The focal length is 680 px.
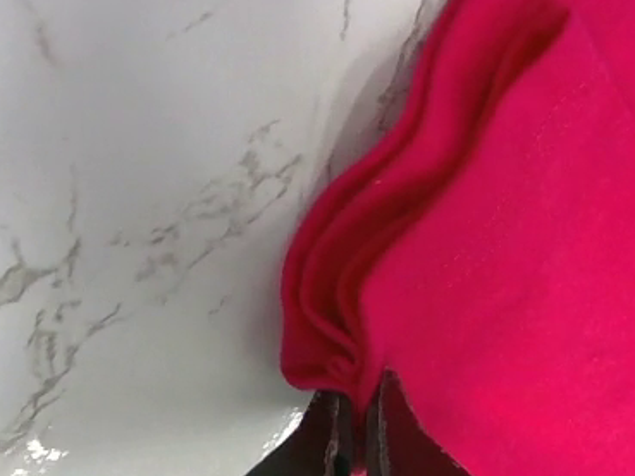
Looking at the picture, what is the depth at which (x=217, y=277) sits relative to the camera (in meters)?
0.129

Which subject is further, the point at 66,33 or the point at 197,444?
the point at 197,444

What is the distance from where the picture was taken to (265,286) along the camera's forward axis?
0.439 feet

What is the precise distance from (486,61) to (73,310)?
0.301 feet

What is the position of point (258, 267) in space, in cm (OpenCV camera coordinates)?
(-1.1, 0.6, 13.2)

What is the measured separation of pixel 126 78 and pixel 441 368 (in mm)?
93

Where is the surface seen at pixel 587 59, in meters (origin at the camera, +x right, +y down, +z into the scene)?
(0.059, -0.039, 0.146)

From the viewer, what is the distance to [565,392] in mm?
178

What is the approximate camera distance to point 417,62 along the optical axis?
0.132 m

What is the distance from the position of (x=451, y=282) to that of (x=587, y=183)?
0.042m

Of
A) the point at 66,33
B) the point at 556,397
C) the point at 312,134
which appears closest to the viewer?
the point at 66,33

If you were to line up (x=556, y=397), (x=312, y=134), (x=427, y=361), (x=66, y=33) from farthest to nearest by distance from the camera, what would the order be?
(x=556, y=397) > (x=427, y=361) > (x=312, y=134) > (x=66, y=33)

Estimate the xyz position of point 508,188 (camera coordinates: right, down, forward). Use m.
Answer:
(0.042, -0.011, 0.147)

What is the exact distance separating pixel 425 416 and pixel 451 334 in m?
0.022

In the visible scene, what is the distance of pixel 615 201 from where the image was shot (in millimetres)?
163

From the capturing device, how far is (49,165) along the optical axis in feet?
0.365

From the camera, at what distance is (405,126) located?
133mm

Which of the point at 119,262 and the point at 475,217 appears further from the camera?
the point at 475,217

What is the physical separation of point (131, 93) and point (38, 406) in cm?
5.8

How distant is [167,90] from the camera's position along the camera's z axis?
0.377 ft

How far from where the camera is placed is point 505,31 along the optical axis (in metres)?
0.136

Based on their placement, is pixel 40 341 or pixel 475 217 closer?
pixel 40 341

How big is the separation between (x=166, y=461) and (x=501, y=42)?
0.358 feet
